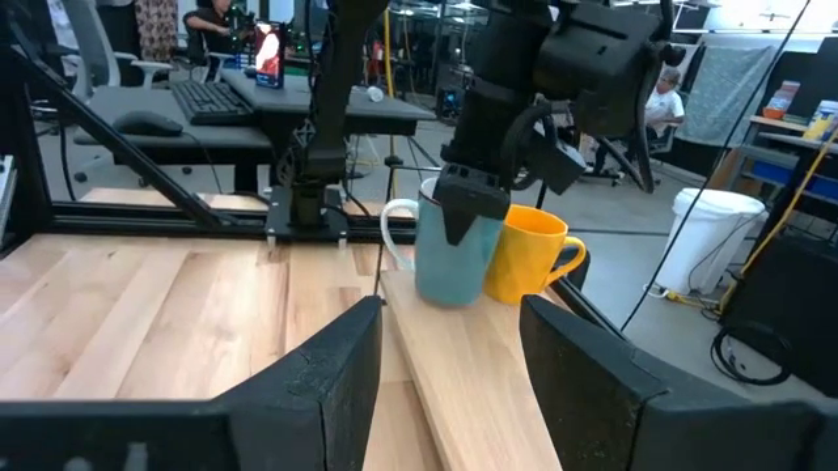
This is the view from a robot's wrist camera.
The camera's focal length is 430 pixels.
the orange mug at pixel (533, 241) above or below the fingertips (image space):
above
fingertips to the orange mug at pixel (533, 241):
368 millimeters
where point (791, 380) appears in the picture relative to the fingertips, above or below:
below
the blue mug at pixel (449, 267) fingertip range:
331 millimeters
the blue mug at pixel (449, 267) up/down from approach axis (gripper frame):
128 millimeters down
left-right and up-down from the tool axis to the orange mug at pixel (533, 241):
116 millimeters to the right; 109 millimeters down
